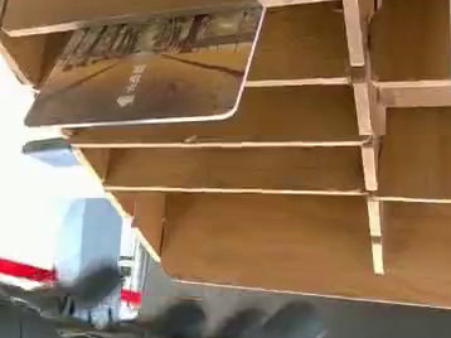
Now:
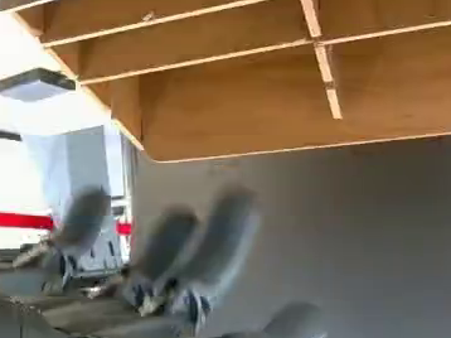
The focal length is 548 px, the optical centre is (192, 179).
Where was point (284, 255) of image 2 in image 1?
out of view
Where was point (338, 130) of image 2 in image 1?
[376, 284]
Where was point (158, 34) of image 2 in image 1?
[197, 156]
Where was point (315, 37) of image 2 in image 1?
[370, 190]
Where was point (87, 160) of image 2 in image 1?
[103, 222]
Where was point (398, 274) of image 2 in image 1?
out of view
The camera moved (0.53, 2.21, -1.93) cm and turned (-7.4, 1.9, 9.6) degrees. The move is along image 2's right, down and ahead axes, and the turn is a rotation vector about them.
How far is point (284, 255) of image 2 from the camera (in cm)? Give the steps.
In image 1: out of view, so can't triangulate
Estimated depth ≈ 30.4 cm
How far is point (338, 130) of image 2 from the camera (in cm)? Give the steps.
In image 1: (376, 284)
Lens distortion: small
Corrected for the turn = (376, 284) rotated by (7.4, -1.9, -9.6) degrees = (363, 182)
Parallax in y = 182 − 130 = 52 px
Pixels from centre = 182 − 179 = 3 px
Depth = (focal length × move down − pixels from centre × move ahead) ÷ parallax = (548 × 2.21 − 3 × (-1.93)) ÷ 52 = (1211.08 − (-5.79)) ÷ 52 = 1216.87 ÷ 52 = 23.4 cm
